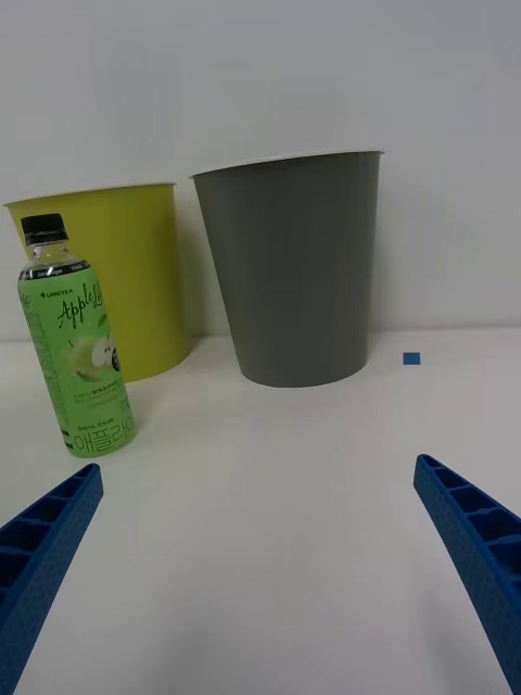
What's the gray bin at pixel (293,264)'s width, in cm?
16.5 cm
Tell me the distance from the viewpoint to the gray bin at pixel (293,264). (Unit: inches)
16.3 in
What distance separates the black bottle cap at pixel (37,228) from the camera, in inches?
12.8 in
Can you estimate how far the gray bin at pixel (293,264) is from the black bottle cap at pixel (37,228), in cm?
22.2 cm
